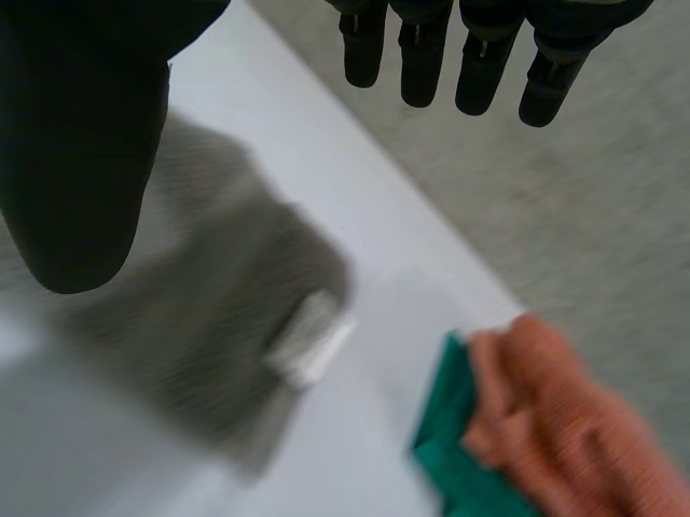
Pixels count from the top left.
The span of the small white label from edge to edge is four centimetres.
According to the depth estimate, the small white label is thirty centimetres from the camera.
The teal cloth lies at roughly twenty-nine centimetres from the camera.
